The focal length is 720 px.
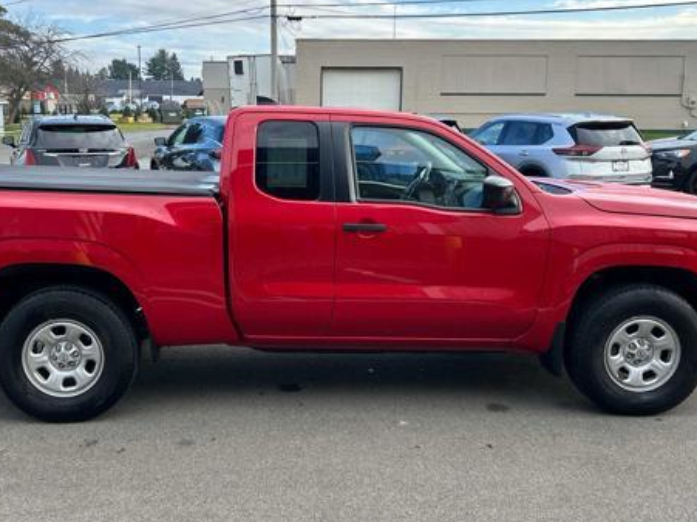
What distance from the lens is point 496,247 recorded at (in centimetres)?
416

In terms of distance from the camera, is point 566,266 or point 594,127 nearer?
point 566,266

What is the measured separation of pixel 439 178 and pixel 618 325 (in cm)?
133

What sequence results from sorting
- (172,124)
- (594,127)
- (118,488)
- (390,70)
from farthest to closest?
(172,124) → (390,70) → (594,127) → (118,488)

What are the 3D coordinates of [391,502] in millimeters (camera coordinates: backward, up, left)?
(-3404, -1106, -195)

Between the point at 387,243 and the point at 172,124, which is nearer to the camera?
the point at 387,243

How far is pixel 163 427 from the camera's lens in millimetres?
4154

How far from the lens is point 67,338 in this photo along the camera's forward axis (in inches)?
161

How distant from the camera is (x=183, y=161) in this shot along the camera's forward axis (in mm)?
12993

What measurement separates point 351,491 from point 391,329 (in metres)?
1.06

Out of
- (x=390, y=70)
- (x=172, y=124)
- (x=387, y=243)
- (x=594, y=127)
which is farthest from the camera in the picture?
(x=172, y=124)

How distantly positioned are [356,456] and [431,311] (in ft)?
3.05

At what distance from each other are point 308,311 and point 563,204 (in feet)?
5.23

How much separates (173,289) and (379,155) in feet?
4.65

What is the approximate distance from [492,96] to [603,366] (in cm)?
3539

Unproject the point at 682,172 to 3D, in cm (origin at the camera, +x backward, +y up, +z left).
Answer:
(-1331, 161, -597)

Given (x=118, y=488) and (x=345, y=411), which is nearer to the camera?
(x=118, y=488)

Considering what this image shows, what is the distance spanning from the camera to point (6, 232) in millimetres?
3891

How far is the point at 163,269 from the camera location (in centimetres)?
403

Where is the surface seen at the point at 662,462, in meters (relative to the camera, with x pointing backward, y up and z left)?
(-3.88, -1.03, -1.60)

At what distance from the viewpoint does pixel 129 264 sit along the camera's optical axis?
157 inches

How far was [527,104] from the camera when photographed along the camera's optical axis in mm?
38264

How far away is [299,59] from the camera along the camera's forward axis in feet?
122
